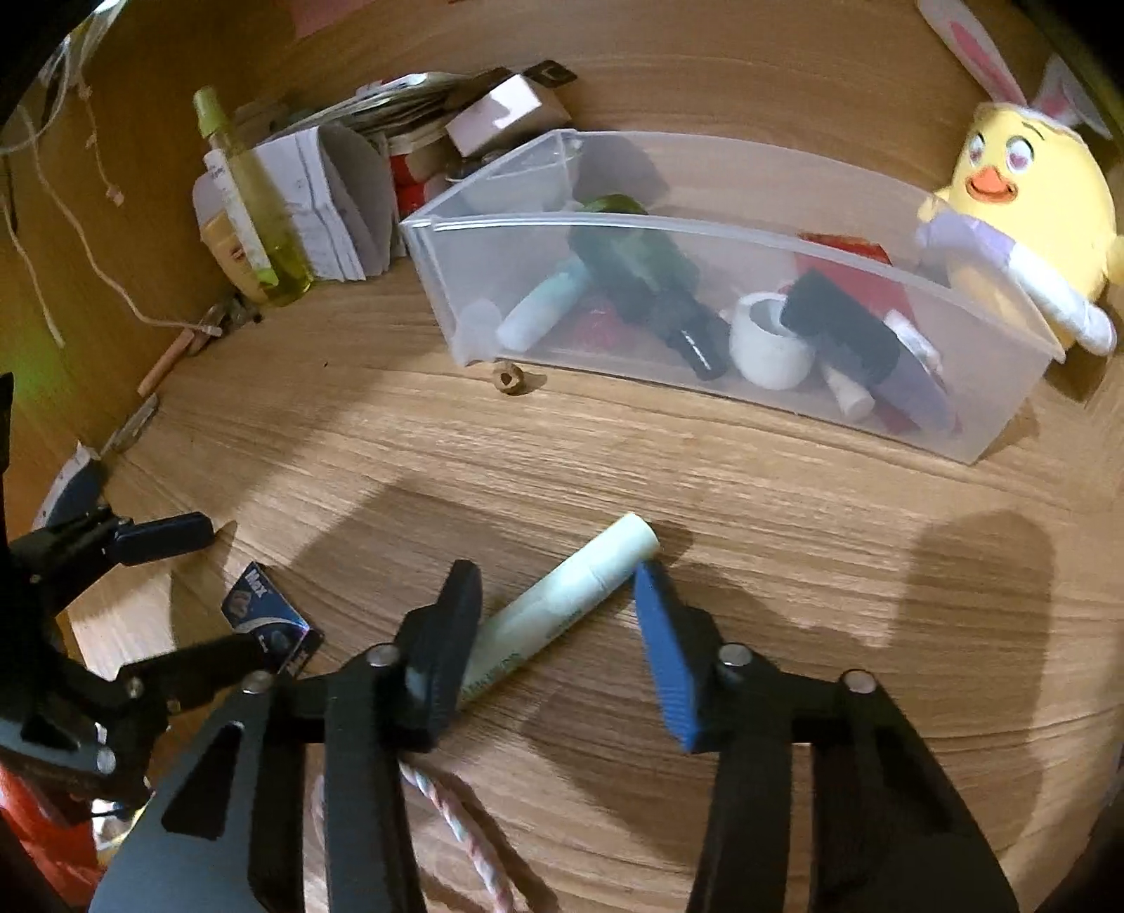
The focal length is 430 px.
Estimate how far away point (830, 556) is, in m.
0.120
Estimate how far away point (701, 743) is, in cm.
6.0
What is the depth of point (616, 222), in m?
0.118
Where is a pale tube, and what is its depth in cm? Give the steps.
Position in the image: (583, 581)
Edges: (532, 586), (565, 629)
Size in the image = √((565 - 532)² + (629 - 586)²) = 54 px
Actual size ≈ 1.5 cm
Distance = focal length · actual size / size in the image = 430 · 1.5 / 54 = 11.9 cm
